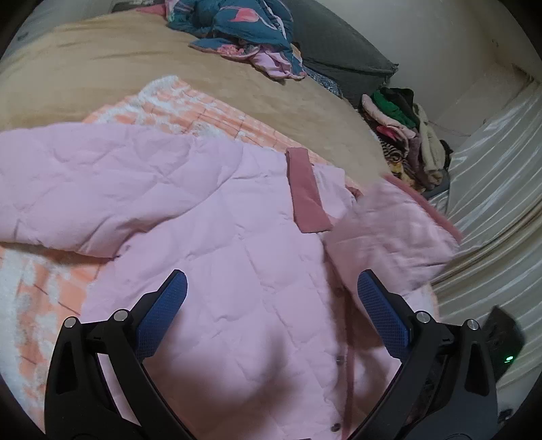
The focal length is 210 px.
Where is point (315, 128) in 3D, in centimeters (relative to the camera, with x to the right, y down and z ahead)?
(15.2, -29.4, 65.3)

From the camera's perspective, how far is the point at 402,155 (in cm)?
139.0

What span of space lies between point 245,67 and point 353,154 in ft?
1.826

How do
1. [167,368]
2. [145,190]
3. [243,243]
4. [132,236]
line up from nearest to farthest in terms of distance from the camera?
[167,368], [132,236], [145,190], [243,243]

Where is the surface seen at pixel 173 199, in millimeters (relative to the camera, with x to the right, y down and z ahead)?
(-101, -16, 199)

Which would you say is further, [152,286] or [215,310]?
[215,310]

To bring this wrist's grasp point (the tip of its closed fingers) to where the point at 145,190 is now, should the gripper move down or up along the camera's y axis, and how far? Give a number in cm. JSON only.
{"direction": "up", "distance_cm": 6.0}

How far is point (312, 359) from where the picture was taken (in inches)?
7.54

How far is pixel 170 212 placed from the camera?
189 millimetres

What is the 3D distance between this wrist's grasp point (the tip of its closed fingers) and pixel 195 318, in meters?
0.089

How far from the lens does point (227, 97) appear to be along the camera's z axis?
0.456m

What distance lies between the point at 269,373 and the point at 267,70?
36.73 inches

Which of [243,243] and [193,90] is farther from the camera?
[193,90]

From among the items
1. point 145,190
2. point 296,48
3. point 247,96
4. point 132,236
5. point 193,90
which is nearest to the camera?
point 132,236

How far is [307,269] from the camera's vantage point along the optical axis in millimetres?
267

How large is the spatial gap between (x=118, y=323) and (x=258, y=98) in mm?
626

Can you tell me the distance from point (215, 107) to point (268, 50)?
55.8 centimetres

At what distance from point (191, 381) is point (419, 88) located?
255.3 cm

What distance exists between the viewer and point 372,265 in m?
0.218

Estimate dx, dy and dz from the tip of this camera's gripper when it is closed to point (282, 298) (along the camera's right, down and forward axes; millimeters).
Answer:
(14, 59, 91)

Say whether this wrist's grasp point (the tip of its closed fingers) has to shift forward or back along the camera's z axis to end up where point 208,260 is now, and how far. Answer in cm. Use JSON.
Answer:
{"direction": "forward", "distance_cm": 6.5}

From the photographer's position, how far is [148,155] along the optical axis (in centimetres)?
20.6

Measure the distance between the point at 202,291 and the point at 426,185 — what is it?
6.444 ft

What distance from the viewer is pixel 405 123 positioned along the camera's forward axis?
4.247ft

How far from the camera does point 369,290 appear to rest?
0.095 metres

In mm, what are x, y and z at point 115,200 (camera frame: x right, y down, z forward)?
(-144, -14, 154)
